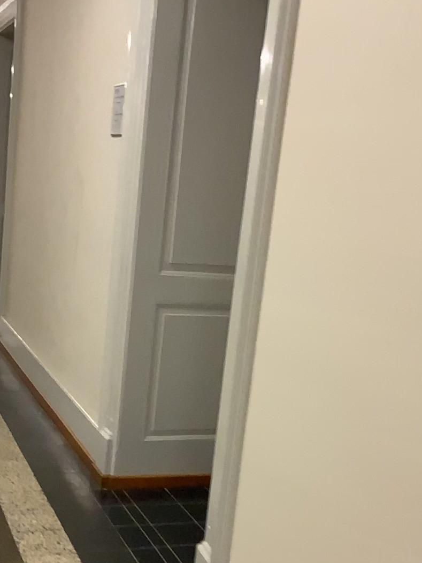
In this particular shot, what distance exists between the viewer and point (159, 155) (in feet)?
11.6

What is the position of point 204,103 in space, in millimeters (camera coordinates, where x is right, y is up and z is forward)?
(-30, 728, 3571)

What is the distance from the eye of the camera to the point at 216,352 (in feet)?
12.6

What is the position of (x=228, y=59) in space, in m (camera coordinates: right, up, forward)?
(0.07, 0.90, 3.57)

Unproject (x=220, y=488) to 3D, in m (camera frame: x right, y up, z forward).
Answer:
(0.03, -0.64, 2.60)

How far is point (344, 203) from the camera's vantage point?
2119 mm

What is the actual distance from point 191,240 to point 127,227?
0.30 meters

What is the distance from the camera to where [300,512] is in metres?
2.21

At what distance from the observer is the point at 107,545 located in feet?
10.1

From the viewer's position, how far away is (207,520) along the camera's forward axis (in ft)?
8.78

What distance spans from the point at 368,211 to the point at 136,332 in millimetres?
1710

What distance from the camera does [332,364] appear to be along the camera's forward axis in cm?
212

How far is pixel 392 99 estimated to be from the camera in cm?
195

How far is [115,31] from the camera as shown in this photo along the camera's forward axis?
13.5 ft
